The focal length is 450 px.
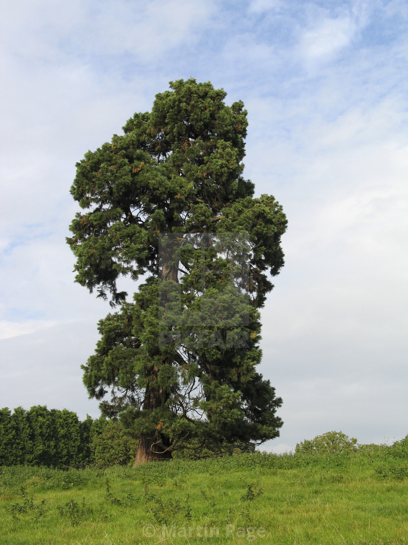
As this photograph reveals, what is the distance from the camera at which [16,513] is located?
885cm

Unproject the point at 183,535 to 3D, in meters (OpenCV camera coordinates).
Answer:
(-0.30, 3.77, 6.43)

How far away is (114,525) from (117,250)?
1061 centimetres

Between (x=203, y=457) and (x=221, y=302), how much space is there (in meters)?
6.74

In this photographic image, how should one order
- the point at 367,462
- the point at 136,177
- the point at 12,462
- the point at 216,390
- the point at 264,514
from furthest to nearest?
1. the point at 12,462
2. the point at 136,177
3. the point at 216,390
4. the point at 367,462
5. the point at 264,514

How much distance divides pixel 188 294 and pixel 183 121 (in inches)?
323

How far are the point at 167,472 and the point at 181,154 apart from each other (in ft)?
39.9

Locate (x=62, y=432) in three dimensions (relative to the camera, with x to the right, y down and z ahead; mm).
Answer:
(-10083, 11368, 31875)

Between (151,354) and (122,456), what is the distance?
2310 centimetres

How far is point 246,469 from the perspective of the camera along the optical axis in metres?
12.0

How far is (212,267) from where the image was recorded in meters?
16.0

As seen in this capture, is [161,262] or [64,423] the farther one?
[64,423]

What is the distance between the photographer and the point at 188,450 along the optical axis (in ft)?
95.7

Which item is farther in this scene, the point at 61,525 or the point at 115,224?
the point at 115,224

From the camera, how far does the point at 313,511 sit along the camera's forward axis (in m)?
7.39

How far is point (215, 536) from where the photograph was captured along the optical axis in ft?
20.9

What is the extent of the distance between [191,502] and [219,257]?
29.8 feet

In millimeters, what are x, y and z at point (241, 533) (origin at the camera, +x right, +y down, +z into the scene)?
(540, 3732, 6410)

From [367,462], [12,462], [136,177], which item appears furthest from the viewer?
[12,462]

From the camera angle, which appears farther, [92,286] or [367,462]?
[92,286]

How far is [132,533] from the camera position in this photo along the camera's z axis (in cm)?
686

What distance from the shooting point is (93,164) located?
17.8 meters

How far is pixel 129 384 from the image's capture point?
51.9 feet
